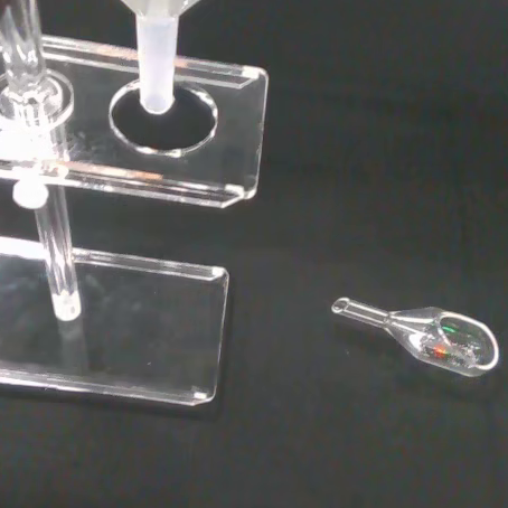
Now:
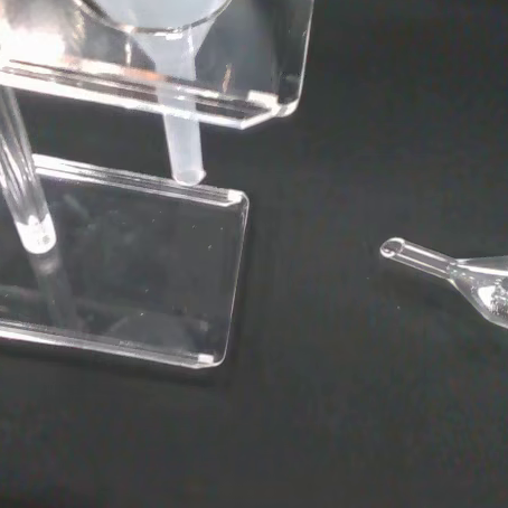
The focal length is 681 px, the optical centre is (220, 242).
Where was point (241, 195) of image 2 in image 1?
[222, 270]
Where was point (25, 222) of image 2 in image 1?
[59, 294]
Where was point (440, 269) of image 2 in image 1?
[378, 320]
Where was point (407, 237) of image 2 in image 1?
[351, 297]
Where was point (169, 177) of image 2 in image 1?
[166, 259]
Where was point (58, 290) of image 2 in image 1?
[82, 349]
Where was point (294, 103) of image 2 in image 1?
[254, 190]
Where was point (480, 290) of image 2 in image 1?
[411, 336]
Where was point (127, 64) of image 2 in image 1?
[144, 170]
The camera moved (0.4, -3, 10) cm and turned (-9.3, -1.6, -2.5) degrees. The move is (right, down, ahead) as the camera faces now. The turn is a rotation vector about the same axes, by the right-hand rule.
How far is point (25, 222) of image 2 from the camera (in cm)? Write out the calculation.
In image 1: (59, 294)
Lens distortion: small
Corrected for the turn = (59, 294) rotated by (9.3, 1.6, 2.5) degrees = (79, 177)
Disparity in x = 79 - 25 = 54 px
Pixels from centre = 79 - 220 = -141 px
Depth = (focal length × move right - pixels from centre × move ahead) / disparity = (681 × 0.4 - (-141) × 10) / 54 = (272.4 - (-1410)) / 54 = 1682.4 / 54 = 31.2 cm
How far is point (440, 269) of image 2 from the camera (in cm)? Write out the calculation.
In image 1: (378, 320)
Lens distortion: small
Corrected for the turn = (378, 320) rotated by (9.3, 1.6, 2.5) degrees = (396, 217)
Disparity in y = 217 - 269 = -52 px
Pixels from centre = 217 - 242 = -25 px
Depth = (focal length × move down - pixels from centre × move ahead) / disparity = (681 × (-3) - (-25) × 10) / (-52) = (-2043 - (-250)) / (-52) = -1793 / (-52) = 34.5 cm
